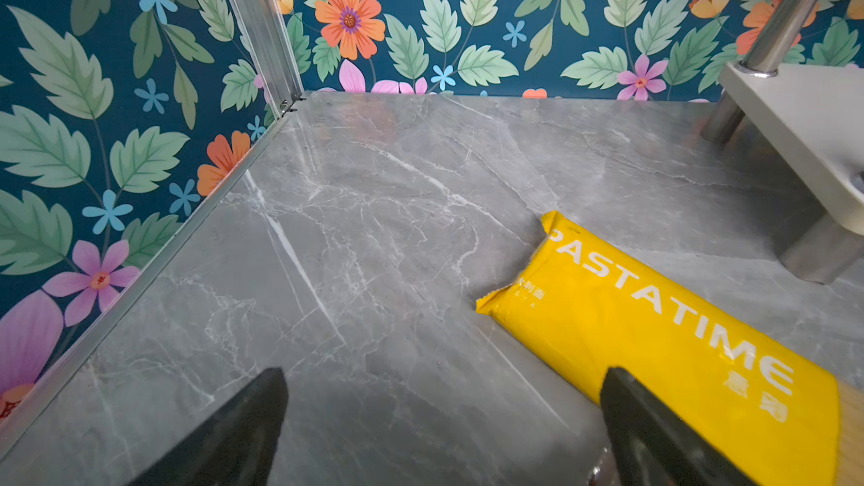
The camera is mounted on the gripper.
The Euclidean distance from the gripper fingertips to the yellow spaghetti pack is 11.6 cm.
